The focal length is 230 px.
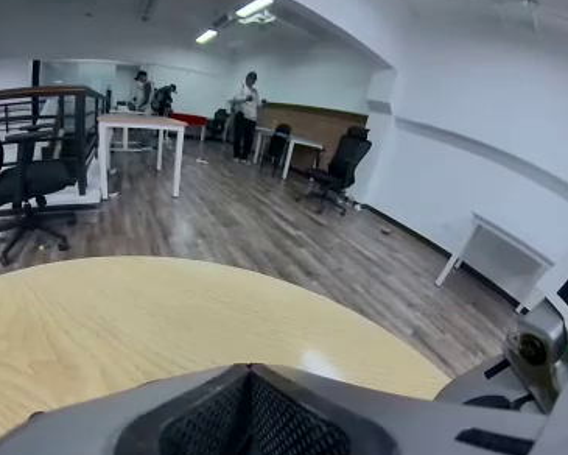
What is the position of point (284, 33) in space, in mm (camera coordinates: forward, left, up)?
(4602, -137, 4399)

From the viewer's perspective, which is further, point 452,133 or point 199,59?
point 199,59

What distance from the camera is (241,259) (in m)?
1.624

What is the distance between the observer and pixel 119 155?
11.022 ft

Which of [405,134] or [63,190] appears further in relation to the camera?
[405,134]

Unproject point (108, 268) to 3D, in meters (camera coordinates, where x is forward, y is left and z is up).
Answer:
(0.202, 0.183, -0.041)

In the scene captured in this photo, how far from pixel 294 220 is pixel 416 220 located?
1.927 m

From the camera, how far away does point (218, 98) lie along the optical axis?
567.3cm

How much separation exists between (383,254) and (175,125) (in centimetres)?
242.9

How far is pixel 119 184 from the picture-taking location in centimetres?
221.3

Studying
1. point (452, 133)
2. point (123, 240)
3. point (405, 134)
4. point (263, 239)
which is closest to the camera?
point (123, 240)

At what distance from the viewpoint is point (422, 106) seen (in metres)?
2.890

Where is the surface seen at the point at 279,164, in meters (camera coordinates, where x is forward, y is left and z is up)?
(5.013, 0.084, 1.356)

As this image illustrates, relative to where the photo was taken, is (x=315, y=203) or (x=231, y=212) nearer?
(x=231, y=212)

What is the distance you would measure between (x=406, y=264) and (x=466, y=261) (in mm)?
1169

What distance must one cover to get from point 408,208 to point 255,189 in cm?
221.8

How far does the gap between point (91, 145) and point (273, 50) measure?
489.5 centimetres

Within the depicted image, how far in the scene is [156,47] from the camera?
13.892ft

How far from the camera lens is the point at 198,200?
236.9 cm

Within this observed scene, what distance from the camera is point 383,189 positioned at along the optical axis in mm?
3602

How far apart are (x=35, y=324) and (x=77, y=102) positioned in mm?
2087

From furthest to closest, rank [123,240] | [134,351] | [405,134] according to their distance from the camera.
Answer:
[405,134]
[123,240]
[134,351]

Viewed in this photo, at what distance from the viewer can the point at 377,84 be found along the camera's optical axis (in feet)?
10.378
